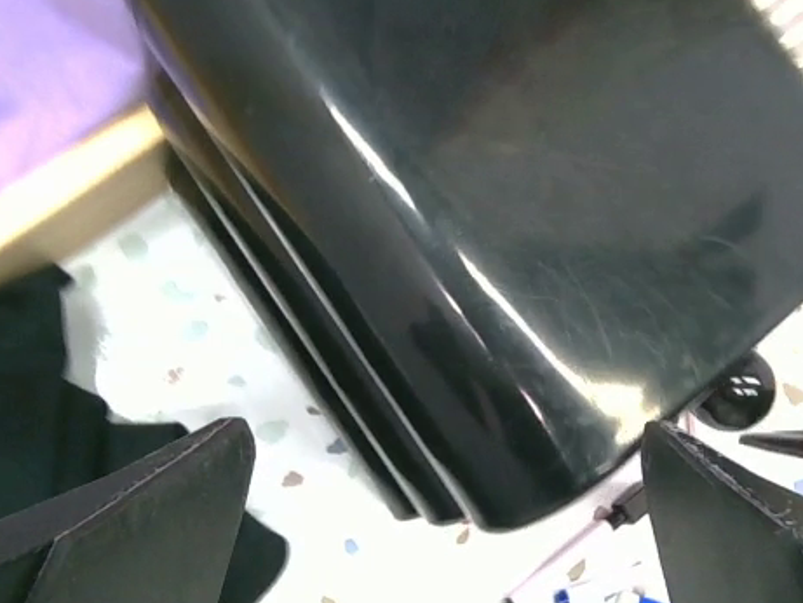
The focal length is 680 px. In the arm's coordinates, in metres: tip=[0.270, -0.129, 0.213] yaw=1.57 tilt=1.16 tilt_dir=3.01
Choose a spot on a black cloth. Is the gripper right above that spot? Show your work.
Black cloth: pixel (9, 436)
Going straight down, the gripper lands at: (339, 490)
Gap right in the picture ≈ -0.122 m
Gap up in the picture ≈ 0.011 m
Picture right, in the arm's axes = (cos(yaw), sin(yaw)) = (cos(1.57), sin(1.57)) = (0.001, 1.000)
Picture up, in the arm's axes = (-sin(yaw), cos(yaw)) = (-1.000, 0.001)
Move = gap right × picture right + gap up × picture up = -0.122 × (0.001, 1.000) + 0.011 × (-1.000, 0.001) = (-0.011, -0.122) m
New position = tip + move = (0.270, -0.129) + (-0.011, -0.122) = (0.259, -0.251) m
Distance to move = √((-0.011)² + (-0.122)²) = 0.122 m
Lined up (within 0.02 m)? 0.122 ≥ 0.02, so no
